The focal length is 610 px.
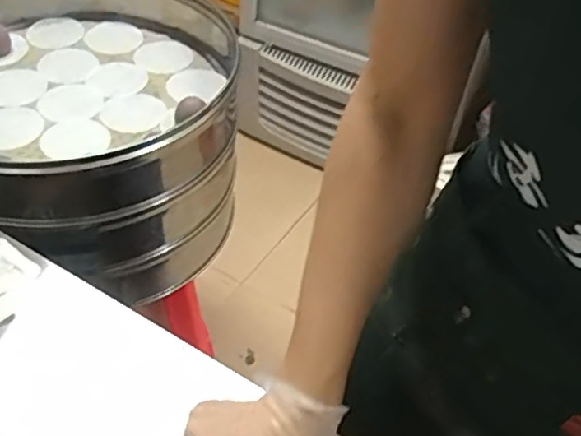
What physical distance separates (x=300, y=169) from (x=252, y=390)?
1.325 meters

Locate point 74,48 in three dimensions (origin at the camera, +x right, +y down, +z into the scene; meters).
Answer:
(-0.361, -0.281, 1.015)

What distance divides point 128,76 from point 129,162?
1.000 feet

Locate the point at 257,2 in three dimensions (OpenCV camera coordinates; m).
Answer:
(-0.093, -0.567, 1.665)

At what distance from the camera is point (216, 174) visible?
90.4 cm

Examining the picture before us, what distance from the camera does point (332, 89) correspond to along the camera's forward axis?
191.6 centimetres

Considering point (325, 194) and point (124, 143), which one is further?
point (124, 143)

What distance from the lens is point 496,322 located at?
41.1 cm

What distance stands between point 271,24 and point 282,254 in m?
0.642

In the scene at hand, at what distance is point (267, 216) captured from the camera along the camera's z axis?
172.6cm

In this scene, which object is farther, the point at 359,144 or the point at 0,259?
the point at 0,259

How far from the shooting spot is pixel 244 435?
39.0 cm

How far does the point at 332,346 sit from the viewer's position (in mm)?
409

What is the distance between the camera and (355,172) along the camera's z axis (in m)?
0.417

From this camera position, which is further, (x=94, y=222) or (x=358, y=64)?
(x=358, y=64)

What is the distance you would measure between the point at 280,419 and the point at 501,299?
16.4cm

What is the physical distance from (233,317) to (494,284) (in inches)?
43.66

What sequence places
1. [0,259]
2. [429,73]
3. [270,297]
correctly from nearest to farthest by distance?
[429,73]
[0,259]
[270,297]

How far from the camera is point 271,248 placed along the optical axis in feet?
5.365

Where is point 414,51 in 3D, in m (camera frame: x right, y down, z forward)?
(0.069, -0.093, 0.360)

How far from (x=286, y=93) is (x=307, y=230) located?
0.439 m

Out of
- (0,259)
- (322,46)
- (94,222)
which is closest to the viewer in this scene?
(0,259)

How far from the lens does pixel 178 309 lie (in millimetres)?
1134
